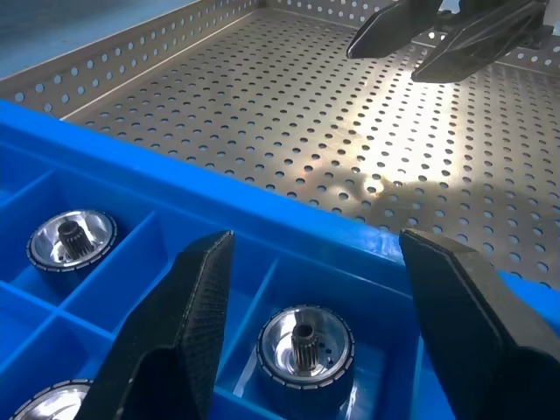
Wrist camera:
Query: Report the depth value at point column 381, row 192.
[A] 0.231m
[B] 0.372m
Result: [A] 0.231m
Query: Checking: how far is point column 126, row 182 from my camera right now?
[A] 0.073m
[B] 0.596m
[C] 0.295m
[D] 0.146m
Result: [D] 0.146m
Query: Is point column 96, row 224 farther from the camera than point column 523, row 250?
[A] No
[B] Yes
Result: [A] No
